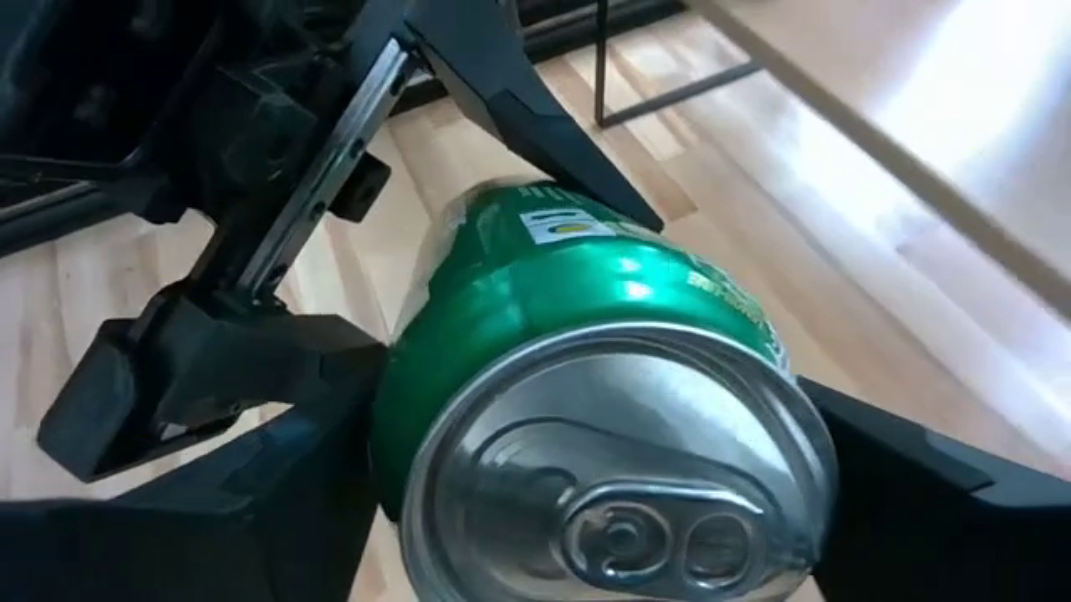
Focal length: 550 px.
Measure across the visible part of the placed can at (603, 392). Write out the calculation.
True size ≈ 5.7 cm
Edge pixels: (380, 392), (800, 392)
Size in pixels = 800 - 380 = 420 px
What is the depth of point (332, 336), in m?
0.14
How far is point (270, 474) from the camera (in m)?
0.06
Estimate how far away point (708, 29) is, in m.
0.48
